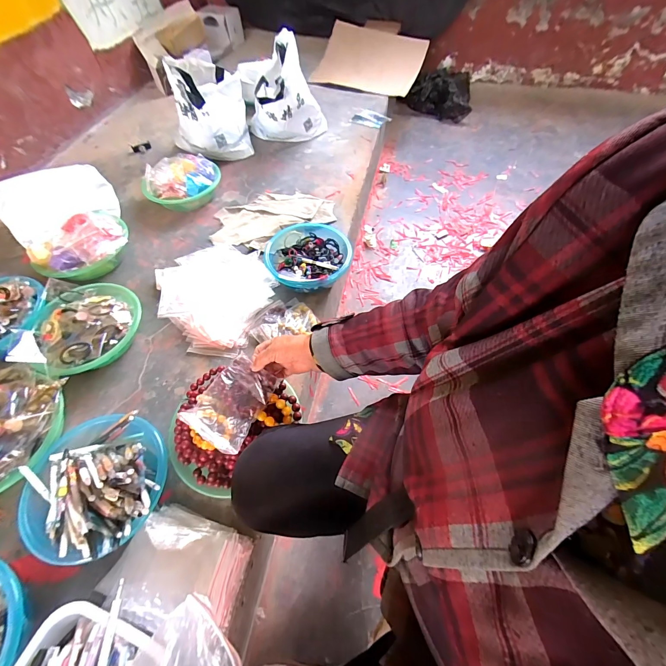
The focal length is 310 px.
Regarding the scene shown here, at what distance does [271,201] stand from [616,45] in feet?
6.996

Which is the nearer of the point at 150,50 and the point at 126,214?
the point at 126,214

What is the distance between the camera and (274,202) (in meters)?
1.045

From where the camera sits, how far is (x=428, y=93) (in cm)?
164.5

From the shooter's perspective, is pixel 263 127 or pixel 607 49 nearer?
pixel 263 127

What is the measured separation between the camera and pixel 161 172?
3.308 ft

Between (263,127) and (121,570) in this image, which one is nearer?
(121,570)

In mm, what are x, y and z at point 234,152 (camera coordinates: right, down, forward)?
(-373, -682, 1190)

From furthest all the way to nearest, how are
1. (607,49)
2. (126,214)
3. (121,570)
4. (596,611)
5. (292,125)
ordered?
(607,49)
(292,125)
(126,214)
(121,570)
(596,611)

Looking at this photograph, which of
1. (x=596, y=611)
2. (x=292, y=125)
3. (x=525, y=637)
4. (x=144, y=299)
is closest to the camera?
(x=596, y=611)

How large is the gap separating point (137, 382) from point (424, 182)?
1359mm

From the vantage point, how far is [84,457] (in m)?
0.559

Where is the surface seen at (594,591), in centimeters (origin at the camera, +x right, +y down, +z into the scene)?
(10.7, 10.5, 12.8)

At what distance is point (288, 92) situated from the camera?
3.535 ft

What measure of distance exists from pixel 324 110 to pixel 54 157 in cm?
111.5

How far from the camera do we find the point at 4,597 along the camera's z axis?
46.1 cm

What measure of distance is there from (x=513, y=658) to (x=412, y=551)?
0.097m

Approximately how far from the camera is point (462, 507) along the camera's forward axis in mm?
204

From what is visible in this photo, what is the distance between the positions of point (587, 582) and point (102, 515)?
24.77 inches

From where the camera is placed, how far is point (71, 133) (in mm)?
1314

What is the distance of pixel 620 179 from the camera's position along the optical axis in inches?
6.23

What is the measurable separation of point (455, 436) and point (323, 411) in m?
0.654

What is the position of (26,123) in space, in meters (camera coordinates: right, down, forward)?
(-1.119, -0.763, 1.148)
